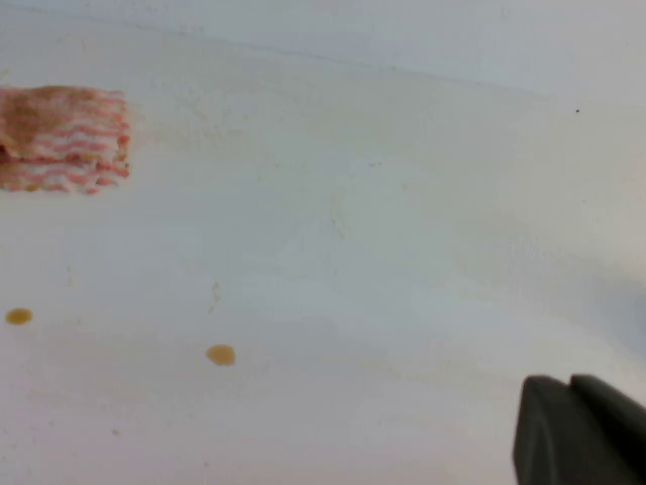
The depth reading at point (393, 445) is 27 cm.
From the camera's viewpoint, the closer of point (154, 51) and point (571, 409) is point (571, 409).
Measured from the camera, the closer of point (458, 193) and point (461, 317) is point (461, 317).
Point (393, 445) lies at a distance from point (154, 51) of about 38 cm.
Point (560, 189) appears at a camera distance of 44 cm.
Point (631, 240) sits 41 cm from the camera.
